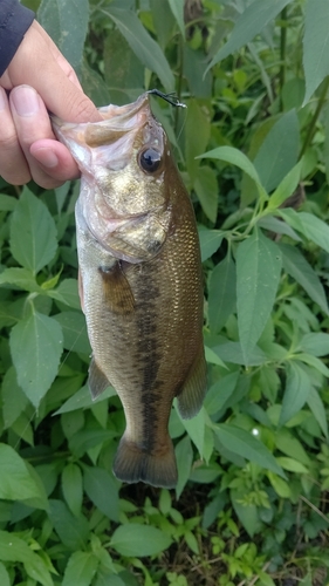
The surface at (132, 317) sits 0.553 metres from the camera.
The broad green leaf at (255, 287) is at a depth of 0.600 metres.
In this image, the depth of the surface at (122, 199) is roughly 0.537 metres.
Looking at the surface at (50, 97) and the surface at (56, 345), what sits nearer the lens is the surface at (50, 97).
